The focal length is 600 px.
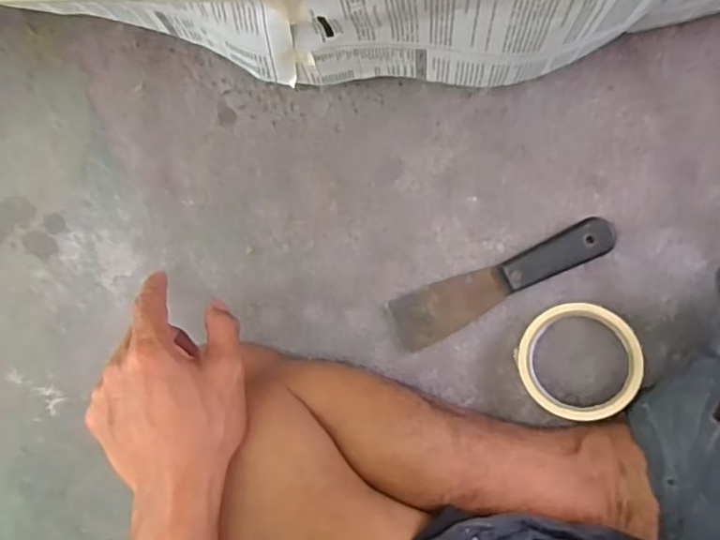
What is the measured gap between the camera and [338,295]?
53.3 centimetres

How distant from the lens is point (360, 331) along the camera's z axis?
1.748 ft

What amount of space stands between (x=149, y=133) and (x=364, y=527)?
0.379m

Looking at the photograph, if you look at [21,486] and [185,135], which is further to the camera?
[21,486]

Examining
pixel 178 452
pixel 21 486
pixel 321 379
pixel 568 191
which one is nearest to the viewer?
pixel 178 452

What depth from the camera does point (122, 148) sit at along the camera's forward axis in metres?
0.541

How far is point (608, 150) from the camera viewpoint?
50.6 centimetres

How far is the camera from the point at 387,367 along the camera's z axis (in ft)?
1.753

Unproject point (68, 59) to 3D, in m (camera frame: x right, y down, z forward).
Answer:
(-0.262, -0.190, 0.539)

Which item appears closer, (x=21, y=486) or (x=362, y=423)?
(x=362, y=423)

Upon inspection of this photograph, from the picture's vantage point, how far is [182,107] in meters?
0.533

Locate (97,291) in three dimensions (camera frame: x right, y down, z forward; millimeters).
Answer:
(-242, 19, 551)

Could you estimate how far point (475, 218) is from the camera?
20.49 inches

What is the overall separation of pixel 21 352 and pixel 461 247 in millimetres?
419

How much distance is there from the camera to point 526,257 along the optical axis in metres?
0.508

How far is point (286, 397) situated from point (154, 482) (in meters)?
0.103

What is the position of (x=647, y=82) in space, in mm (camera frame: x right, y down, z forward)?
(240, -156, 499)

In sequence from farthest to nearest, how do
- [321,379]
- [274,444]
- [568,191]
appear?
[568,191] > [321,379] > [274,444]

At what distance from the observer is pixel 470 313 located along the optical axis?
521 millimetres

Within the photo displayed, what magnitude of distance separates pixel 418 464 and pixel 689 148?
0.343 meters

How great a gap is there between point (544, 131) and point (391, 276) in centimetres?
17.9

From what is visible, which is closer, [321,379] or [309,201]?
[321,379]

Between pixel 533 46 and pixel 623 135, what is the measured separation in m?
0.150
